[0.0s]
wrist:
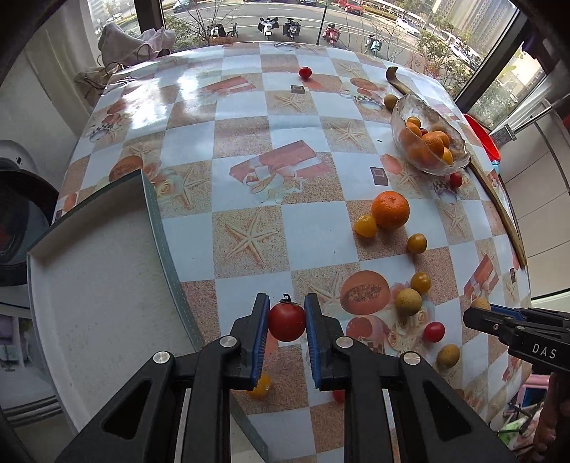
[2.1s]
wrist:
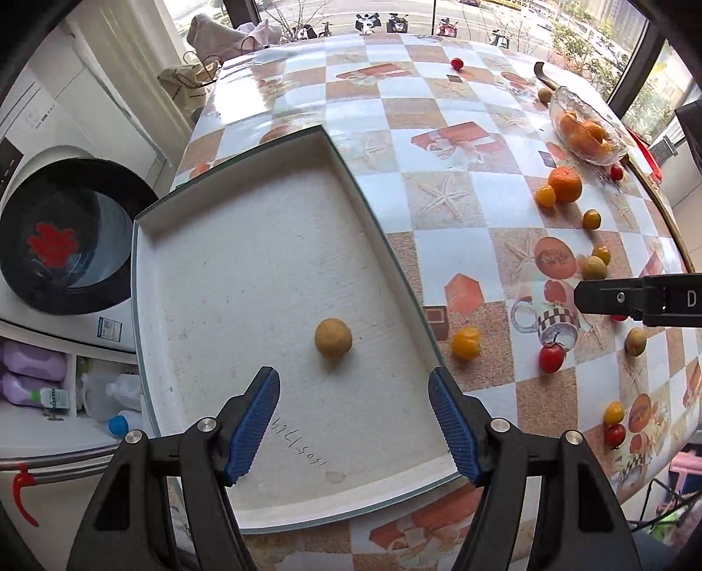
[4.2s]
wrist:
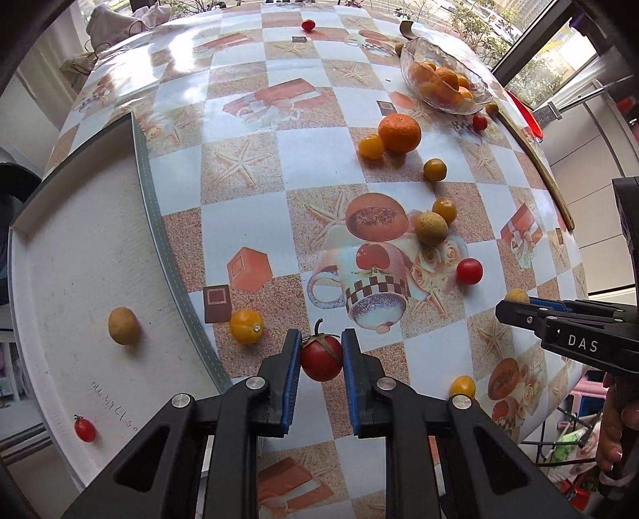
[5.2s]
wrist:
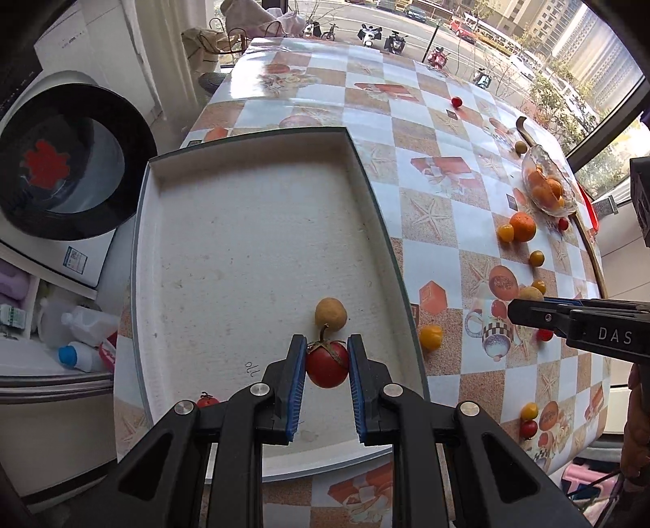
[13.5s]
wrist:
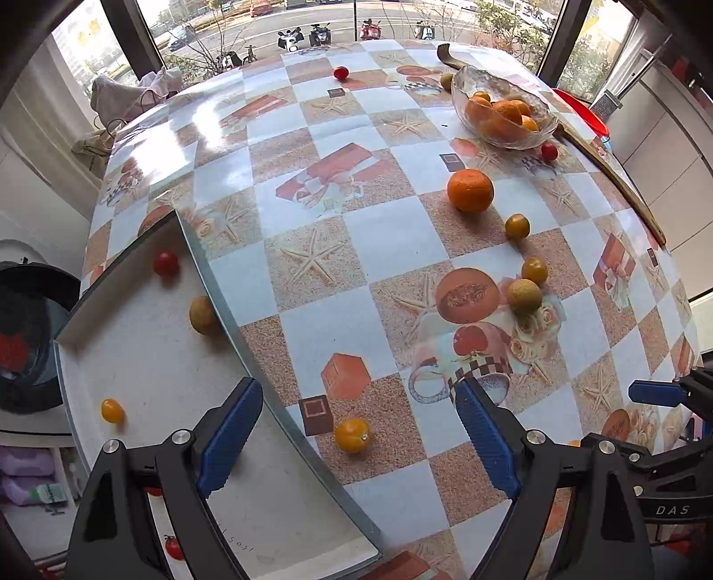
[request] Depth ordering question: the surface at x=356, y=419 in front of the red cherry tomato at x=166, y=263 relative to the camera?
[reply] Yes
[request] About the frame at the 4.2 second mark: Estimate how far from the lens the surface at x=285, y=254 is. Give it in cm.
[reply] 17.1
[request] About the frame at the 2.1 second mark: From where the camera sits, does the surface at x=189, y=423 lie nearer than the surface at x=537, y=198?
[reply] Yes
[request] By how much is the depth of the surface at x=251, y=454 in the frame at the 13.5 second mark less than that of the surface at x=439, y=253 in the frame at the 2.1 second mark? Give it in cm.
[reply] 4.5
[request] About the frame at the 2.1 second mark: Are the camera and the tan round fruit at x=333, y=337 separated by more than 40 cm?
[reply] No
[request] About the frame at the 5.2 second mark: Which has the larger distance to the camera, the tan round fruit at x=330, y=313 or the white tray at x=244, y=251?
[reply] white tray
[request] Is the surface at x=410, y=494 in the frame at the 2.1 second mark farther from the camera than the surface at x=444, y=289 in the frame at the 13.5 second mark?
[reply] No
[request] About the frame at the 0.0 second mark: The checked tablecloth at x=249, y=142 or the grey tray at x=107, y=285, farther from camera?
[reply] checked tablecloth
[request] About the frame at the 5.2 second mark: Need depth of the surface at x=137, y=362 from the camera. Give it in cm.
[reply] 13.9
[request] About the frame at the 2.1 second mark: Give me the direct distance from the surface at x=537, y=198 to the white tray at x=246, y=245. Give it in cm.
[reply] 27.3
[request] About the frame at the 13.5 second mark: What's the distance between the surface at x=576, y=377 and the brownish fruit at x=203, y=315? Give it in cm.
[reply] 28.8
